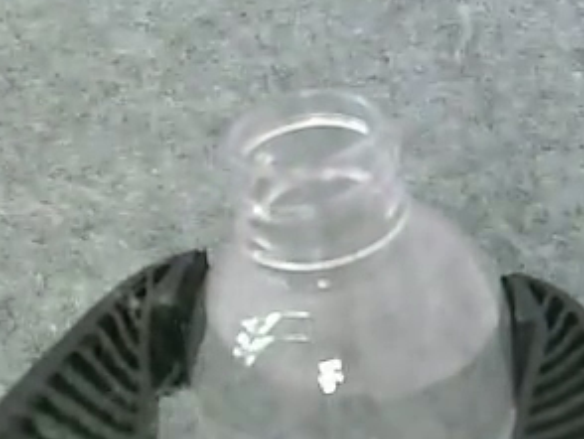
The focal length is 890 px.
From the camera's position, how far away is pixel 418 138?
33.7 centimetres

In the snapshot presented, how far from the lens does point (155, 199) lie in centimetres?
32.6

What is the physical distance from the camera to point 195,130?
0.340 meters

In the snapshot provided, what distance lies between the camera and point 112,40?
1.185ft

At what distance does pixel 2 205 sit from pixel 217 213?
74 mm

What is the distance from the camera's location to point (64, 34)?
0.363m

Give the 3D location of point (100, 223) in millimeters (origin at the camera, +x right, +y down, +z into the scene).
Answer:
(-67, 1, 321)

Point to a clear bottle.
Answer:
(320, 318)

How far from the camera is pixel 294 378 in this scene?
12.6cm

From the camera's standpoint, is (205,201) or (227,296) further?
(205,201)

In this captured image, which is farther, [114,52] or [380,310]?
[114,52]

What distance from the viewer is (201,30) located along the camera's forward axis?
363 mm

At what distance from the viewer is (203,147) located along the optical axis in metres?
0.336

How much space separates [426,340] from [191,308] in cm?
3.3

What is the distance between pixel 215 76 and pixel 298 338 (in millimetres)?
240

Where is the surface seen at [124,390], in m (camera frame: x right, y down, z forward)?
(-0.019, 0.020, 0.109)

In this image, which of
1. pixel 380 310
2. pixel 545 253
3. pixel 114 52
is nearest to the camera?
pixel 380 310

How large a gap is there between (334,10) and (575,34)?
10.2cm
